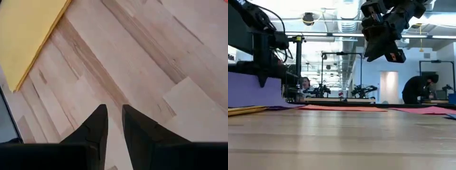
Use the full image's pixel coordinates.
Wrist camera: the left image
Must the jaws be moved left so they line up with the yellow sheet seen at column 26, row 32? Yep.
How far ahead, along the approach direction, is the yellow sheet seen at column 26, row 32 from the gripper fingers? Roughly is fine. 0.30 metres from the fingertips.
